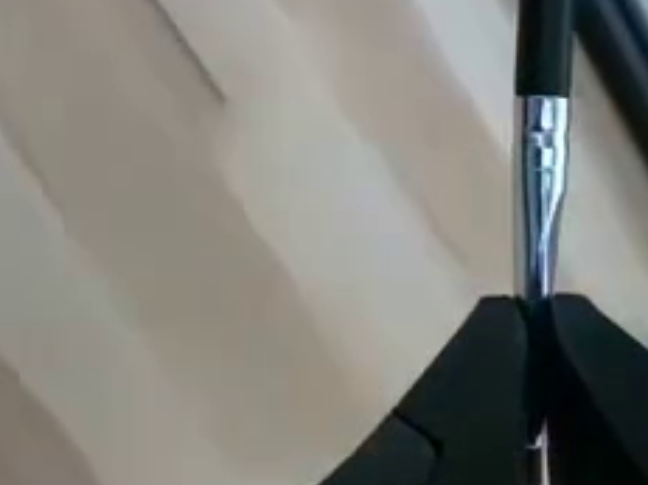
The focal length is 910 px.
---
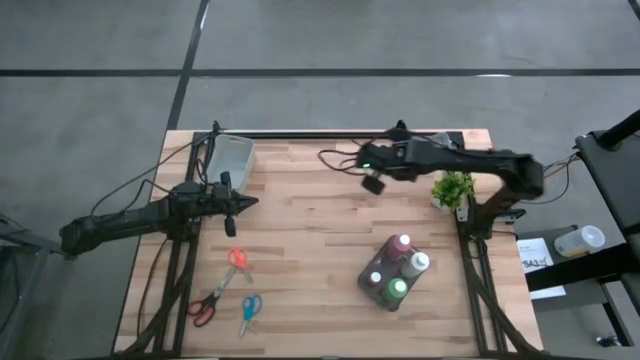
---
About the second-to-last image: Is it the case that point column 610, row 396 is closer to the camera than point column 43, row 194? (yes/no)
Yes.

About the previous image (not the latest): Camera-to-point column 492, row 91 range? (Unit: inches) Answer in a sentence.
Point column 492, row 91 has a depth from the camera of 12.3 inches.

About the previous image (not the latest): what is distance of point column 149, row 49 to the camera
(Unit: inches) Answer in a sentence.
From the lens, point column 149, row 49 is about 10.6 inches away.

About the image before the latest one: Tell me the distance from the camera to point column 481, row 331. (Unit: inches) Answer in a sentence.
The photo places point column 481, row 331 at a depth of 3.6 inches.

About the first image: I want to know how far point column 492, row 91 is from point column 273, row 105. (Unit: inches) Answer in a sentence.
The Euclidean distance from point column 492, row 91 to point column 273, row 105 measures 3.1 inches.

